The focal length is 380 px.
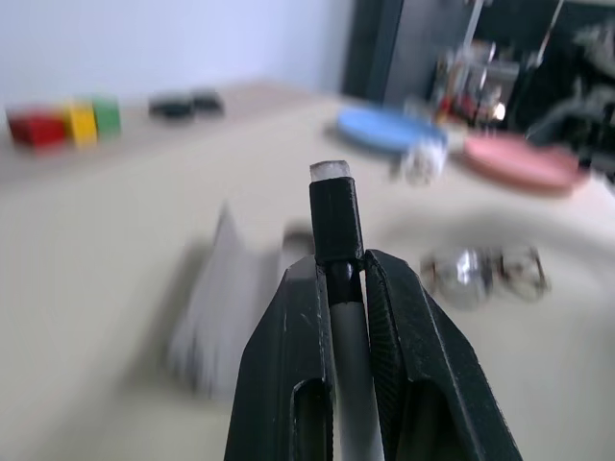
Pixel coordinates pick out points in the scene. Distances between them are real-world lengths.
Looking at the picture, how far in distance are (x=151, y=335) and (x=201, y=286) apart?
42 millimetres

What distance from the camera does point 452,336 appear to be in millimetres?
66

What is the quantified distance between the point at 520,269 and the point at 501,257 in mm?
19

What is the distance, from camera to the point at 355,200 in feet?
0.34

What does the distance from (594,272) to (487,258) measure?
109mm

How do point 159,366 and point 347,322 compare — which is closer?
point 347,322

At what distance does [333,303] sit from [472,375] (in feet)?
0.12

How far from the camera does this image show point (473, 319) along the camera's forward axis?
0.29m

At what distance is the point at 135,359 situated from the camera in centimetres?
21.3

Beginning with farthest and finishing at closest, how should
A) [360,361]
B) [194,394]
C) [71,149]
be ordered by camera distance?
1. [71,149]
2. [194,394]
3. [360,361]

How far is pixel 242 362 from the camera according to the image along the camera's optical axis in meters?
0.06

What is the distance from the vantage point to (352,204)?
100mm

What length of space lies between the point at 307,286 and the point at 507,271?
0.32 m

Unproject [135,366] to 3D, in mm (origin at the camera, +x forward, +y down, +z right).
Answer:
(210, 74, -95)

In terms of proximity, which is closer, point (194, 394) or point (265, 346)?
point (265, 346)

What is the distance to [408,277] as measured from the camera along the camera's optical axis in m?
0.08

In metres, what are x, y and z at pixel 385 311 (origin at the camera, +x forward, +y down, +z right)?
(0.071, 0.014, 0.015)

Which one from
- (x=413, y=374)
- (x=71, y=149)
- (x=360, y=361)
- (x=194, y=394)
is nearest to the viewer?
(x=413, y=374)

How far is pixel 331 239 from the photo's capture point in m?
0.10

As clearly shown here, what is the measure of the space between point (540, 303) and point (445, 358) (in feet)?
1.01

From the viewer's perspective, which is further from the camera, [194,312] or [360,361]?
[194,312]

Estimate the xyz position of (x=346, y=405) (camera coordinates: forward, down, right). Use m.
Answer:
(0.080, 0.036, 0.008)

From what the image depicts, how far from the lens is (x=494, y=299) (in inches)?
12.17
